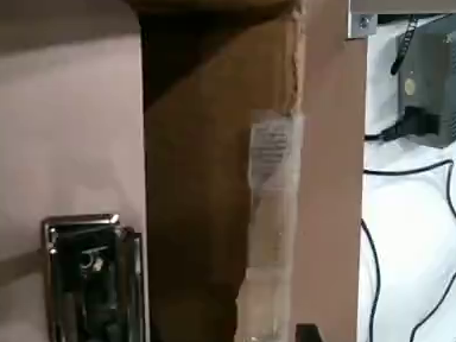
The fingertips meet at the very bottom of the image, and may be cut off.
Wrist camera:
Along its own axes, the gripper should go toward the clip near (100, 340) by 1.2 inches to the left and 0.2 inches up.
